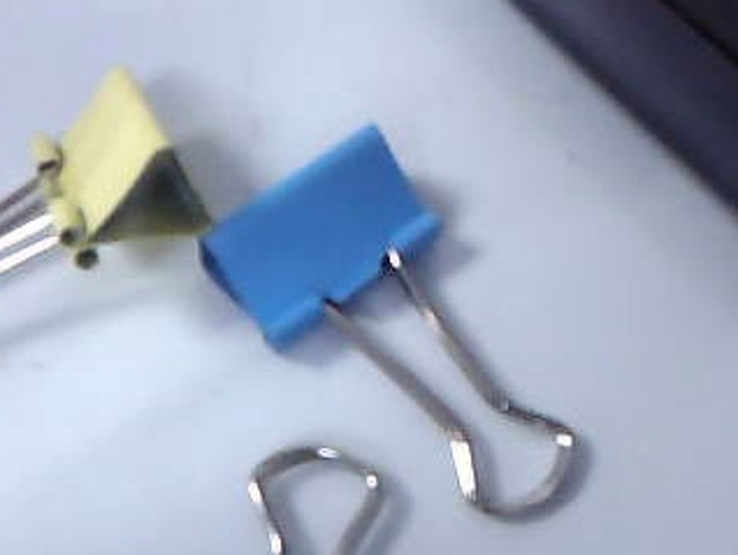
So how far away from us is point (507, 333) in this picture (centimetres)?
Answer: Close to 12.6 centimetres.
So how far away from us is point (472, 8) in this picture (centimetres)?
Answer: Close to 14.9 centimetres.
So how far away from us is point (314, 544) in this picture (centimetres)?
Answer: Close to 11.4 centimetres.
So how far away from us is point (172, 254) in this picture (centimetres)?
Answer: Close to 13.1 centimetres.
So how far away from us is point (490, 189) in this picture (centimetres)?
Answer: Close to 13.6 centimetres.
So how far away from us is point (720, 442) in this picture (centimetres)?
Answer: Close to 11.9 centimetres.
